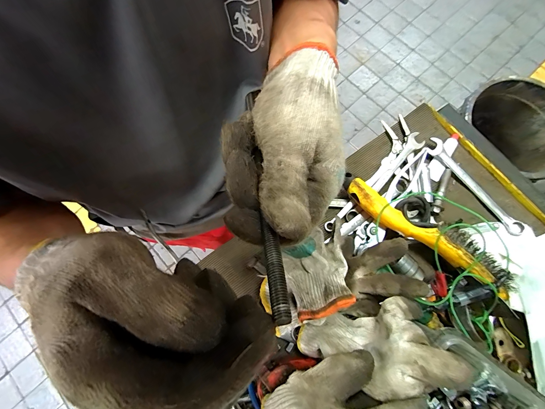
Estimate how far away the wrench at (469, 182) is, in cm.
40.9
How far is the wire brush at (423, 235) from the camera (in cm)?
35.4
